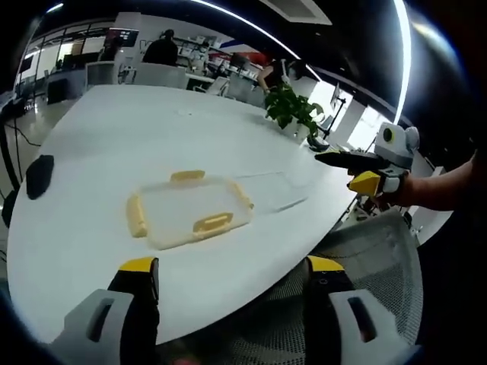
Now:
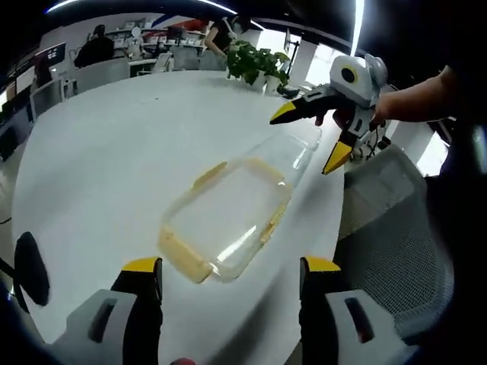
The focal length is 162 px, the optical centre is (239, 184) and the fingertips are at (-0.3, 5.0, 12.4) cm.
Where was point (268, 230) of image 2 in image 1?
[205, 231]
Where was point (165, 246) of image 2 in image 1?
[130, 203]
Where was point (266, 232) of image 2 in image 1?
[202, 230]
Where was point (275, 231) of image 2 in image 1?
[214, 237]
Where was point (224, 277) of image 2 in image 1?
[151, 242]
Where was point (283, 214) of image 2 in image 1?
[229, 227]
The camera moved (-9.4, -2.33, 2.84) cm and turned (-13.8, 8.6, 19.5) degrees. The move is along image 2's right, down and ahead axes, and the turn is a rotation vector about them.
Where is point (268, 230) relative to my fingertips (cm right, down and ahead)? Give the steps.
In image 1: (205, 231)
Lens distortion: small
With the camera's turn undone = (205, 231) rotated by (13.8, -8.6, -19.5) degrees = (193, 205)
Parallax in x = 193 - 268 = -75 px
Pixels from centre = 193 - 239 = -46 px
Depth = (focal length * move right - pixels from centre * move ahead) / parallax = (162 * (-9.4) - (-46) * 2.84) / (-75) = (-1522.8 - (-130.64)) / (-75) = -1392.16 / (-75) = 18.6 cm
Right of the camera ≈ 3.5 cm
Down from the camera ≈ 5.5 cm
Offset = (right, down, depth) - fingertips = (3.5, 5.5, 18.6) - (-0.3, 5.0, 12.4) = (3.8, 0.5, 6.2) cm
Would closing now pinch that exact spot? no
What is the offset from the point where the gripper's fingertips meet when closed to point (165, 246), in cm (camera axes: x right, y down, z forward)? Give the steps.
In image 1: (130, 203)
Lens distortion: too large to triangulate
Depth by eye ≈ 14.5 cm
Right of the camera ≈ -7.6 cm
Down from the camera ≈ 6.4 cm
Offset = (right, down, depth) - fingertips = (-7.6, 6.4, 14.5) - (-0.3, 5.0, 12.4) = (-7.3, 1.4, 2.1) cm
Would closing now pinch that exact spot? no
